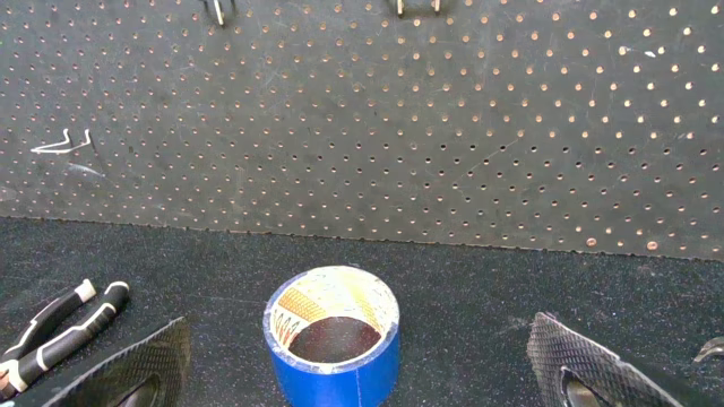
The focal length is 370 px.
The pegboard near [501, 122] lands on which side, left or right, if the image is flipped top-to-bottom?
Right

Is a left pan the correct fix for the pegboard near [501, 122] being off-centre?
No

